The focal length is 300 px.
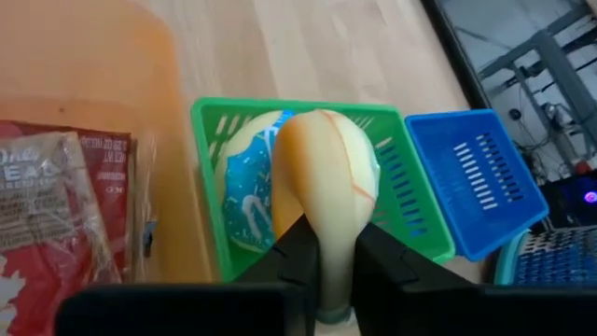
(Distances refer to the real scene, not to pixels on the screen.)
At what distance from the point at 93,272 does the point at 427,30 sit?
50.8cm

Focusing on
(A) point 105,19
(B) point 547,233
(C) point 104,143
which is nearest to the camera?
(C) point 104,143

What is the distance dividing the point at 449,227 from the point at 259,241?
143 mm

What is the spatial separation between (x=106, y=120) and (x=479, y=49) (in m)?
3.73

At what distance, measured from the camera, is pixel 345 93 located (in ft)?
0.99

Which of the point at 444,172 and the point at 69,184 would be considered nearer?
the point at 69,184

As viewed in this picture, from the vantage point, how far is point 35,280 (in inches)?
4.24

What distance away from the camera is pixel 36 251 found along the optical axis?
0.363 feet

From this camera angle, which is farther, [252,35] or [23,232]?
[252,35]

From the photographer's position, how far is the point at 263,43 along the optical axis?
269mm

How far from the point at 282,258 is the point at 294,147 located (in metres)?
0.04

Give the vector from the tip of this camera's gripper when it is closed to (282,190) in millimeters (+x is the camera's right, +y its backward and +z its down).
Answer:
(-17, -2, -11)

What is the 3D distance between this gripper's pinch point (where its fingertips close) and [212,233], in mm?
59

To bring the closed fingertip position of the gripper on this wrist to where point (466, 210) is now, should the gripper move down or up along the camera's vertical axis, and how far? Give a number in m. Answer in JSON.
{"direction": "down", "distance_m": 0.026}

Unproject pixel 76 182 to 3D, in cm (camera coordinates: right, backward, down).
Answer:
(-9.5, -12.6, 0.6)

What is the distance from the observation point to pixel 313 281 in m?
0.07

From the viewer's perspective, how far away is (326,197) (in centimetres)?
8.5

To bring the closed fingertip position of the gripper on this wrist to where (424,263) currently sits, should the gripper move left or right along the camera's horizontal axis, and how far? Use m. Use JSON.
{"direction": "right", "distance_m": 0.017}

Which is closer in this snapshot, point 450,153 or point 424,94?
point 450,153

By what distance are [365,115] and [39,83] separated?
0.654ft

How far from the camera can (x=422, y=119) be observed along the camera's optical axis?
0.796 ft

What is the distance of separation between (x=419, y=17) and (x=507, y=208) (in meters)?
0.32

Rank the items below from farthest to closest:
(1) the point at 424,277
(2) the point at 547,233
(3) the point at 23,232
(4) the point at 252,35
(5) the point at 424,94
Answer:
(5) the point at 424,94 → (2) the point at 547,233 → (4) the point at 252,35 → (3) the point at 23,232 → (1) the point at 424,277

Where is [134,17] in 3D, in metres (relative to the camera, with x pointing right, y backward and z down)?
(-0.118, -0.213, -0.109)

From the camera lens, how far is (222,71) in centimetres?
23.5

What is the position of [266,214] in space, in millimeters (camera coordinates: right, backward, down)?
(-16, -146, 22)

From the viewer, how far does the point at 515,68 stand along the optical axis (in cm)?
240.7
